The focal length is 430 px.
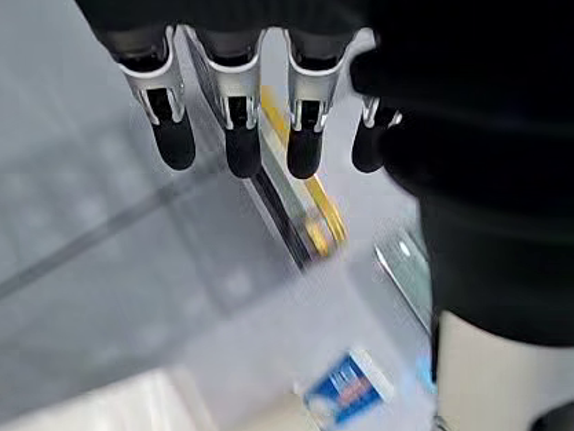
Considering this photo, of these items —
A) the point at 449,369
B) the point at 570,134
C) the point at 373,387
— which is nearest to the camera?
the point at 570,134

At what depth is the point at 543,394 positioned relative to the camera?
2.68 inches

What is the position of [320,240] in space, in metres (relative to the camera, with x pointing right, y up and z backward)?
(0.040, -0.030, -0.515)

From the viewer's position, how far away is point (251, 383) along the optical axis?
515 mm

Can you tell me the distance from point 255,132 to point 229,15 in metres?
0.097

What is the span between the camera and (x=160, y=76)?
142 mm

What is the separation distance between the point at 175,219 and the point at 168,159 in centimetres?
40.3

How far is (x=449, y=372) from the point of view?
78mm

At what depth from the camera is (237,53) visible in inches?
5.06

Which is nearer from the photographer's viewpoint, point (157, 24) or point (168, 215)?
point (157, 24)

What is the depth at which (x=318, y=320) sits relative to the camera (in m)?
0.542

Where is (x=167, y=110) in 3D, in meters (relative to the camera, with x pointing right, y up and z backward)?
(-0.043, 0.037, -0.162)

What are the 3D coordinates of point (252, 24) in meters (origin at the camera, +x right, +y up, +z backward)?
(-0.006, 0.034, -0.082)

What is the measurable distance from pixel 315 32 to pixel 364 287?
50.1 cm

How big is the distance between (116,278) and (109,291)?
18 mm

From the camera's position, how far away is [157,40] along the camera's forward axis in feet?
0.395

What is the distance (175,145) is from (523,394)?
0.151 m

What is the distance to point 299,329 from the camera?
53.8cm

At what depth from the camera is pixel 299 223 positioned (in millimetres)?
501

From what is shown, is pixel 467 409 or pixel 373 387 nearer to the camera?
pixel 467 409

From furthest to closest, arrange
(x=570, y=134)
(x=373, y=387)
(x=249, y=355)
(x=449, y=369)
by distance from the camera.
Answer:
(x=249, y=355)
(x=373, y=387)
(x=449, y=369)
(x=570, y=134)

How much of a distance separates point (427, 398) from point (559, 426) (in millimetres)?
507

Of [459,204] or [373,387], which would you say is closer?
[459,204]
